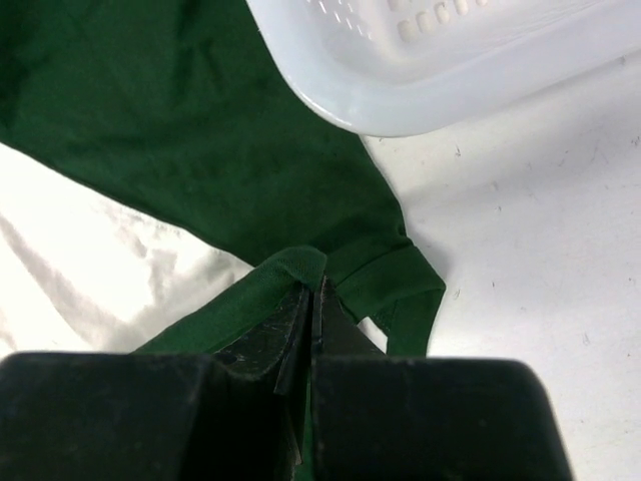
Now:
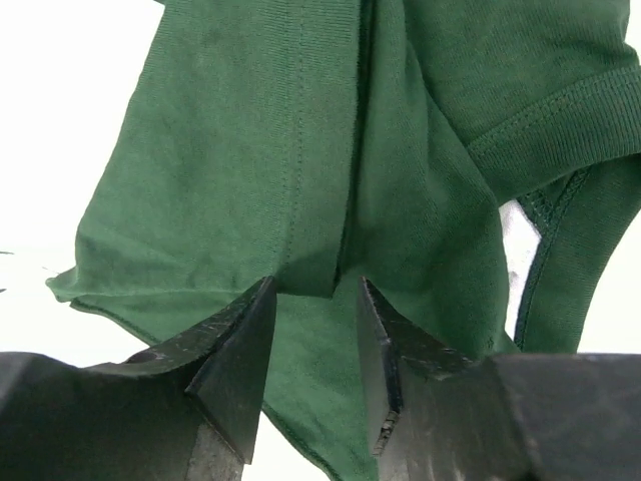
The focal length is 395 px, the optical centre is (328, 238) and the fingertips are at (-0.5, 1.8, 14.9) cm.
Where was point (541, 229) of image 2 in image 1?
[386, 332]
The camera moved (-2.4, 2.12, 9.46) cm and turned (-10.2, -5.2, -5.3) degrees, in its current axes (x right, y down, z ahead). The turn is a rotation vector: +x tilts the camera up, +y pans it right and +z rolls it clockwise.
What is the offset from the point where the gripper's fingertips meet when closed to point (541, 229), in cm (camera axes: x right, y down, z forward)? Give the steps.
Same point in image 1: (386, 332)
Lens distortion: small
Corrected for the turn = (386, 332) rotated by (10.2, 5.2, 5.3) degrees = (415, 267)
Disparity in x = 415 - 541 = -126 px
Pixels from centre = 415 - 328 = 87 px
Depth = (focal length × move right - pixels from centre × move ahead) / disparity = (395 × (-2.4) - 87 × 9.46) / (-126) = (-948 - 823.02) / (-126) = -1771.02 / (-126) = 14.1 cm
Right of the camera = (x - centre x) × depth / focal length = (541 - 328) × 14.1 / 395 = 7.6 cm
Down from the camera = (y - centre y) × depth / focal length = (229 - 238) × 14.1 / 395 = -0.3 cm
Offset = (right, down, depth) - fingertips = (7.6, -0.3, 14.1) - (-0.5, 1.8, 14.9) = (8.1, -2.1, -0.8) cm
Would the fingertips close on that exact spot? no
